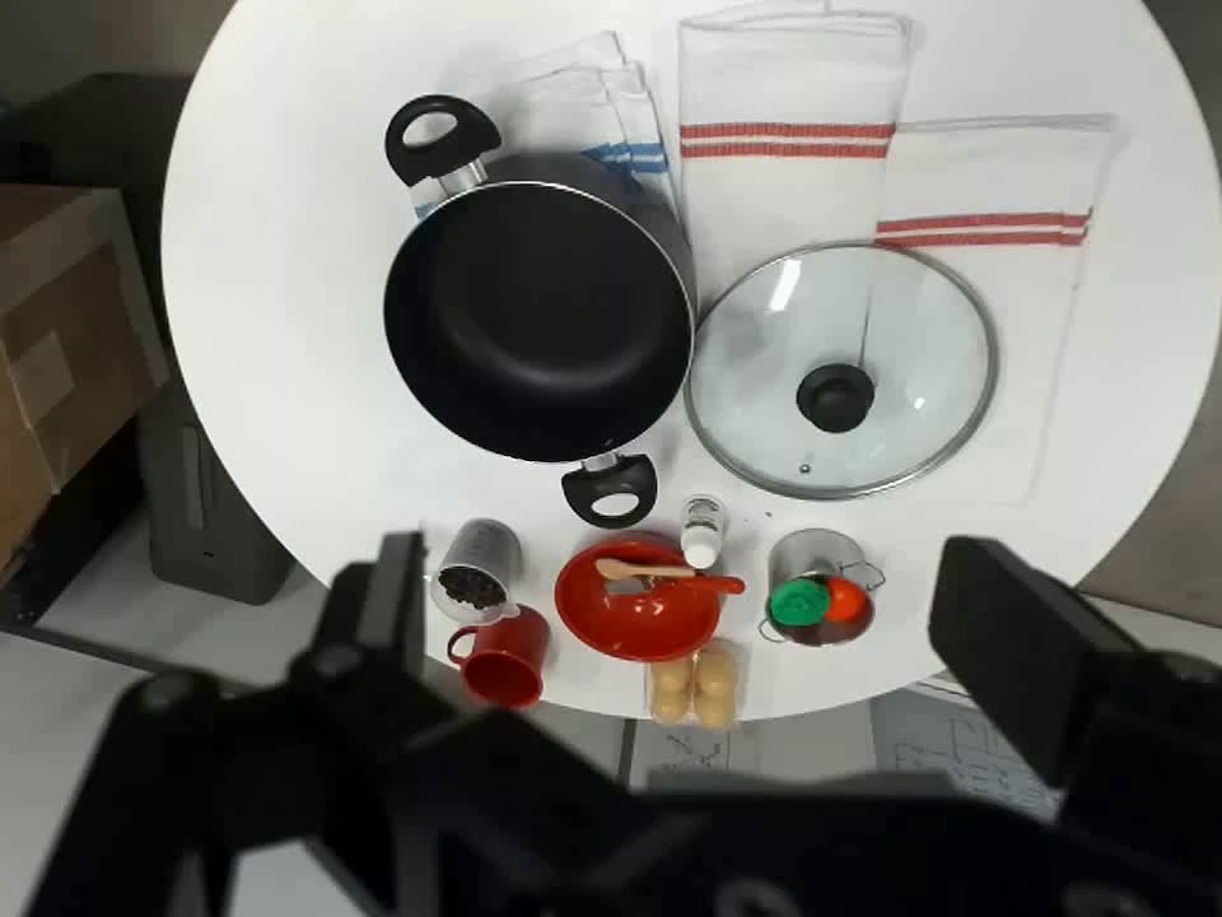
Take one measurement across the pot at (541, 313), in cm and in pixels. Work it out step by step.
Actual size ≈ 25.9 cm
Opposite edges: (463, 439), (593, 162)
Apparent size = sqrt((593 - 463)^2 + (439 - 162)^2) = 306 px
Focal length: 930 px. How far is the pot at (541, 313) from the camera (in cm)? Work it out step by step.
Depth = focal length * actual size / apparent size = 930 * 25.9 / 306 = 78.7 cm
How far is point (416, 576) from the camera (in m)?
0.14
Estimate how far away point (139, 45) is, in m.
1.60
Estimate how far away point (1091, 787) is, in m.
0.09
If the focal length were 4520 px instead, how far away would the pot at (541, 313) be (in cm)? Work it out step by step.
Depth = focal length * actual size / apparent size = 4520 * 25.9 / 306 = 382.6 cm
